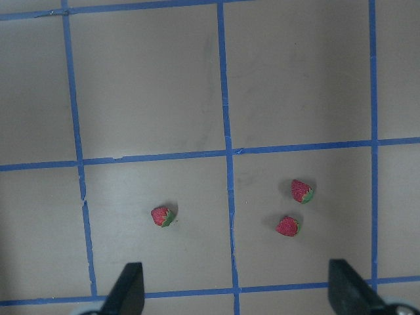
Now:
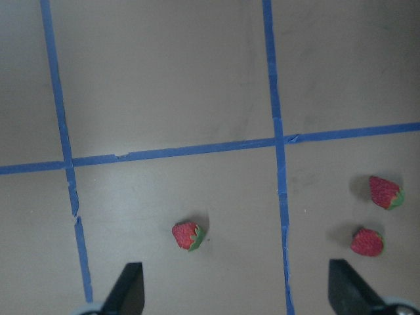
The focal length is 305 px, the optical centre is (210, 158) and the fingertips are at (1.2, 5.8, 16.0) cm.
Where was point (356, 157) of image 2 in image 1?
[282, 166]
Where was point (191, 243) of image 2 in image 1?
[163, 221]
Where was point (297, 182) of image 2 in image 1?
[241, 182]
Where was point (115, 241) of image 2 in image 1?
[111, 219]
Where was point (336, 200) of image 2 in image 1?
[268, 195]
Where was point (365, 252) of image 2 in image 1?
[286, 233]
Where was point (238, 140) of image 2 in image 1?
[200, 151]
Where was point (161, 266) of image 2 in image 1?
[142, 238]
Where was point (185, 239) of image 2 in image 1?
[159, 218]
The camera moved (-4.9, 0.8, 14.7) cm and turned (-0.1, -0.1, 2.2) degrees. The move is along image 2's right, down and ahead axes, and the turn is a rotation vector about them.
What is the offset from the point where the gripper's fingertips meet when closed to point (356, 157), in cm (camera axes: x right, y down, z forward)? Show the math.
Same point in image 1: (282, 166)
Lens distortion: small
With the camera's turn undone = (282, 166) rotated by (0.1, 0.1, -2.2) degrees = (283, 163)
Shift in x = 283 - 356 = -73 px
Pixels from centre = 283 - 210 = 73 px
Depth = (focal length · move right - pixels from centre · move ahead) / shift = (305 · (-4.9) - 73 · 14.7) / (-73) = (-1494.5 - 1073.1) / (-73) = -2567.6 / (-73) = 35.2 cm
Right of the camera = (x - centre x) · depth / focal length = (356 - 210) · 35.2 / 305 = 16.8 cm
Down from the camera = (y - centre y) · depth / focal length = (157 - 158) · 35.2 / 305 = -0.1 cm
Offset = (right, down, depth) - fingertips = (16.8, -0.1, 35.2) - (1.2, 5.8, 16.0) = (15.6, -5.9, 19.2) cm
Between the fingers? no
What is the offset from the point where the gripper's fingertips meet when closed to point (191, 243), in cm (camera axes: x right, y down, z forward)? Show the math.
Same point in image 1: (163, 221)
Lens distortion: small
With the camera's turn undone = (163, 221) rotated by (0.1, 0.1, -2.2) degrees = (166, 222)
Shift in x = 166 - 191 = -25 px
Pixels from centre = 166 - 210 = -44 px
Depth = (focal length · move right - pixels from centre · move ahead) / shift = (305 · (-4.9) - (-44) · 14.7) / (-25) = (-1494.5 - (-646.8)) / (-25) = -847.7 / (-25) = 33.9 cm
Right of the camera = (x - centre x) · depth / focal length = (191 - 210) · 33.9 / 305 = -2.1 cm
Down from the camera = (y - centre y) · depth / focal length = (243 - 158) · 33.9 / 305 = 9.4 cm
Offset = (right, down, depth) - fingertips = (-2.1, 9.4, 33.9) - (1.2, 5.8, 16.0) = (-3.3, 3.6, 17.9) cm
Between the fingers? no
